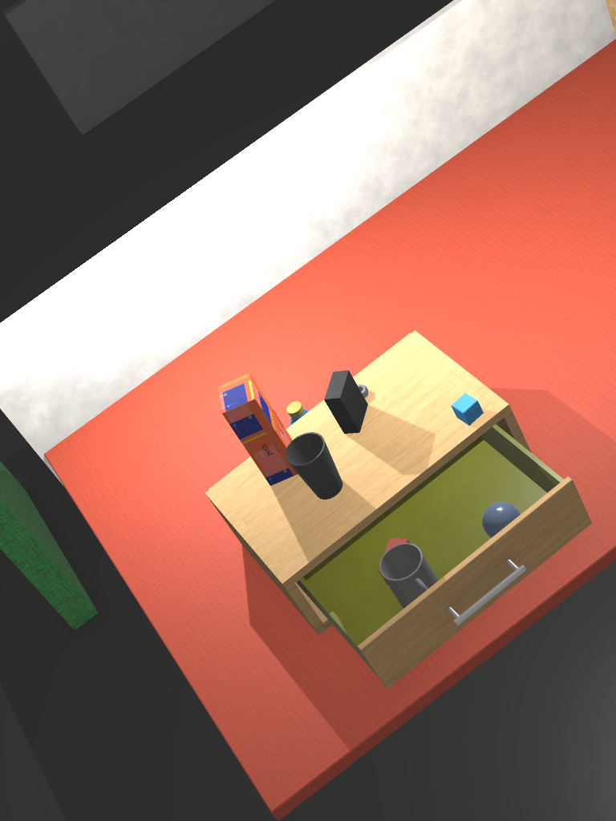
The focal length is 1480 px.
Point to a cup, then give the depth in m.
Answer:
(314, 464), 2.475 m

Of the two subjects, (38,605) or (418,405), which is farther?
(38,605)

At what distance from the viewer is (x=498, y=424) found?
8.532 feet

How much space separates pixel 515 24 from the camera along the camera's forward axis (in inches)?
127.31

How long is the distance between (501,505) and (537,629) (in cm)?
74.2

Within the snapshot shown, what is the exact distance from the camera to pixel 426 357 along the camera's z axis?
268.8cm

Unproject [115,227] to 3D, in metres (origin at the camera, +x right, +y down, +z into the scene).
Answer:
(-0.637, -0.605, 4.873)

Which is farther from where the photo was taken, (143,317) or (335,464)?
(143,317)

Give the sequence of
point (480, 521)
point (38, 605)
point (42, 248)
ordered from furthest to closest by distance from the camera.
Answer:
point (42, 248), point (38, 605), point (480, 521)

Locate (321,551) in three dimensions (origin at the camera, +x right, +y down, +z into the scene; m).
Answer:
(0.022, 0.236, 2.474)

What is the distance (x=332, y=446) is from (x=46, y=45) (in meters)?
3.000

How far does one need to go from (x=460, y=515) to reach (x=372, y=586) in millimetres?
200

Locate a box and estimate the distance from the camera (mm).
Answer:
(257, 426), 2529 mm

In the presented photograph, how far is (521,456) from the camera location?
252.6 cm

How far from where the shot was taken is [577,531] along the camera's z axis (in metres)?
2.454

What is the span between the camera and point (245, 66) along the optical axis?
5228mm

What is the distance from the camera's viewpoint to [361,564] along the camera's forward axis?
260.5cm

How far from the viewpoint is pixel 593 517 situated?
8.178 feet

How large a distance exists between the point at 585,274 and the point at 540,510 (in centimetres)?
69.4
